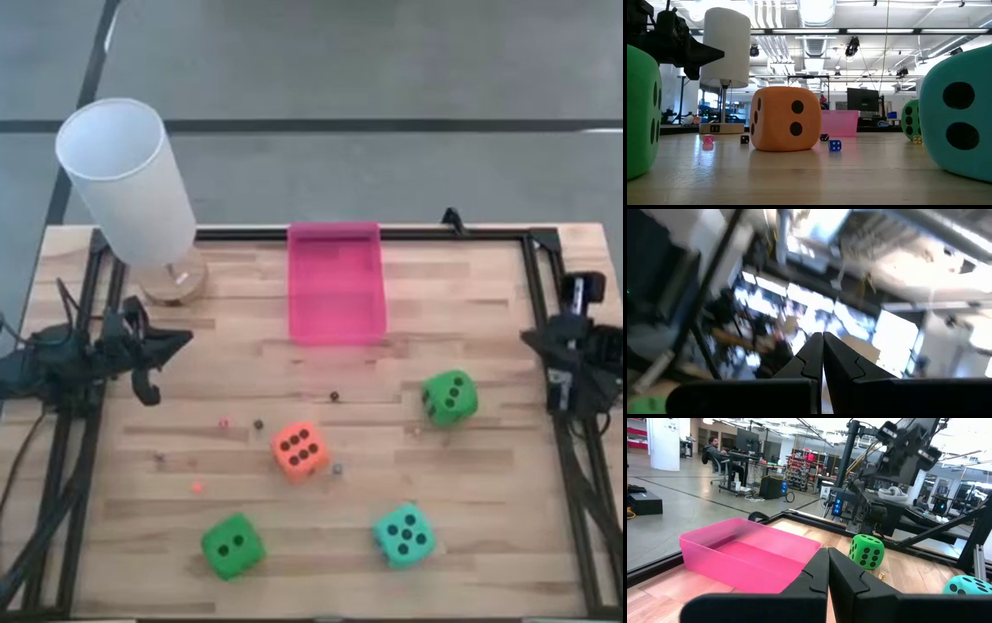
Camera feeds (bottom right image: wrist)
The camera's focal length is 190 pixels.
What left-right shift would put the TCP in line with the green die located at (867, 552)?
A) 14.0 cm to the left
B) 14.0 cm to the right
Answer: B
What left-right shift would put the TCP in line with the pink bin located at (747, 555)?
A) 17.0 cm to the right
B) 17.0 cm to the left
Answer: B
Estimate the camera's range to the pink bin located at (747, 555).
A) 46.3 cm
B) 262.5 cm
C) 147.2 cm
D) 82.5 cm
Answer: A
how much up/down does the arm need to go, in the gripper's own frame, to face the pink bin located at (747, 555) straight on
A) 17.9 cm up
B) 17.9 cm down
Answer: B
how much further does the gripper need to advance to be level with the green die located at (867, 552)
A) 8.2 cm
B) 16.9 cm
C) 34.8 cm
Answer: C
